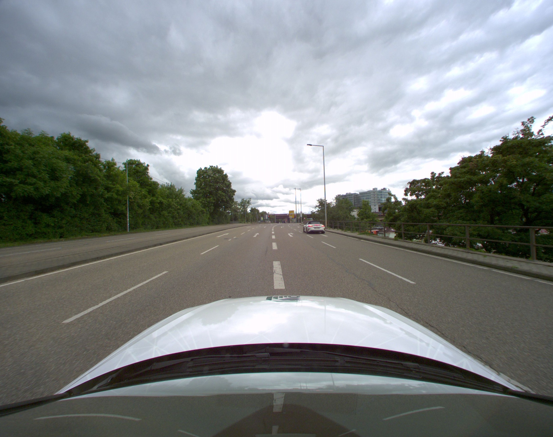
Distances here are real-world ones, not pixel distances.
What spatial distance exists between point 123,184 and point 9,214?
8860mm

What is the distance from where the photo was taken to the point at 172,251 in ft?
33.2

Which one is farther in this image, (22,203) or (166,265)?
(22,203)

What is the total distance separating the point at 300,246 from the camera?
11.2 metres

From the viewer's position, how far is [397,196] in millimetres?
14612

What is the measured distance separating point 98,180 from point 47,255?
11.6 meters

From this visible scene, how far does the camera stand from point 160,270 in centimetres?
628

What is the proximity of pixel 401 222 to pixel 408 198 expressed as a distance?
1.51 metres

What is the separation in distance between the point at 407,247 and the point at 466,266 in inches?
148

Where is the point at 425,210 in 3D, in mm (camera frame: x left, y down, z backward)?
(-8344, -400, -11914)

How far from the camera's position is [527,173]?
7703mm

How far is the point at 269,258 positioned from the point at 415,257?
5.59m

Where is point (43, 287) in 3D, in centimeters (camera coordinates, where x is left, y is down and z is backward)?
(536, 156, -467)

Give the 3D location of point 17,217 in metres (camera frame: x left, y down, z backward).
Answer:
(17.60, 0.01, -13.86)

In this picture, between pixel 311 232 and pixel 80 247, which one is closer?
pixel 80 247

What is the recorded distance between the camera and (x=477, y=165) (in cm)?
863

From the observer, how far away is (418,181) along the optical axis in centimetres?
1509

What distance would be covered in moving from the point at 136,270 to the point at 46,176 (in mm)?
13606

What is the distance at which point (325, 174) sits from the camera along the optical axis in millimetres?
27584

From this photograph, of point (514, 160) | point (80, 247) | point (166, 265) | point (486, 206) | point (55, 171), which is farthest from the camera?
point (55, 171)

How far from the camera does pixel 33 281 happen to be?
205 inches

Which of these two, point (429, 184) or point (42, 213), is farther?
point (42, 213)

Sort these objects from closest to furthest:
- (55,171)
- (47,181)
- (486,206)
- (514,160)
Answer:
(514,160) → (486,206) → (47,181) → (55,171)
